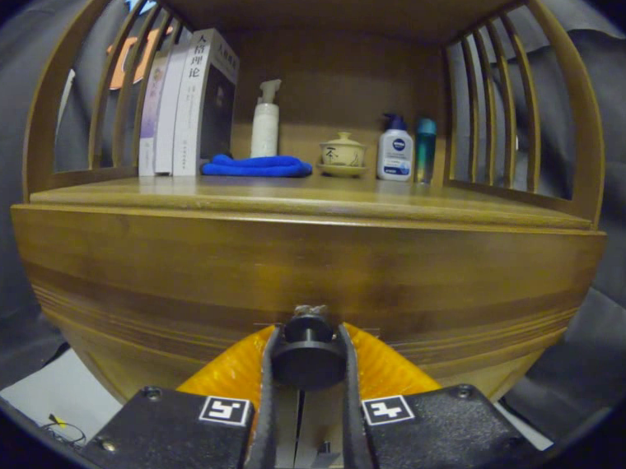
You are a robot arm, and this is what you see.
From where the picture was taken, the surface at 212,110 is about 33.1 centimeters away.
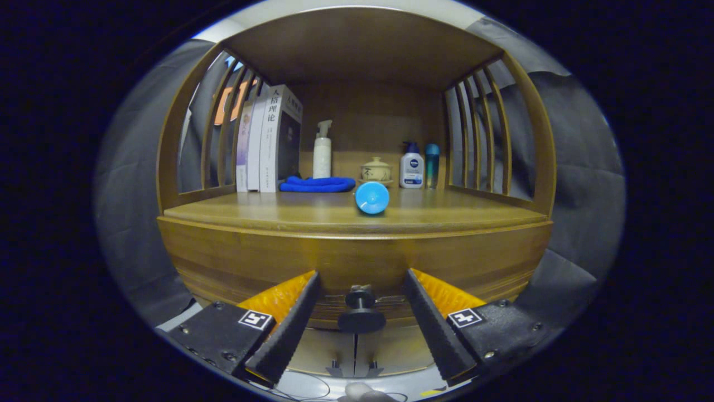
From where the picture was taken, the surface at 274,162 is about 30.1 centimeters away.
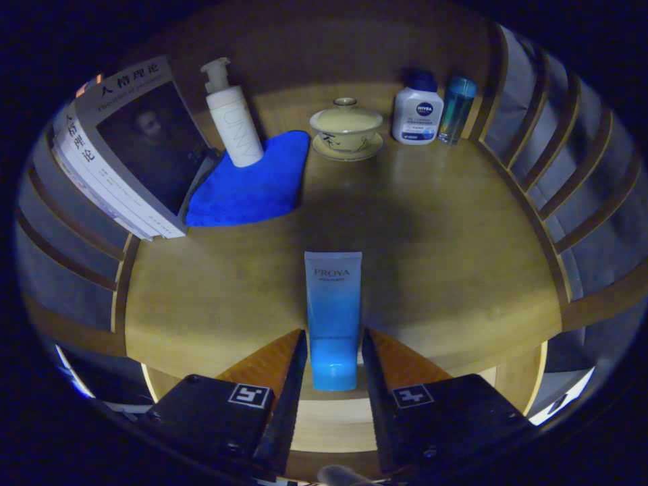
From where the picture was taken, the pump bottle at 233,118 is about 19.1 centimeters away.
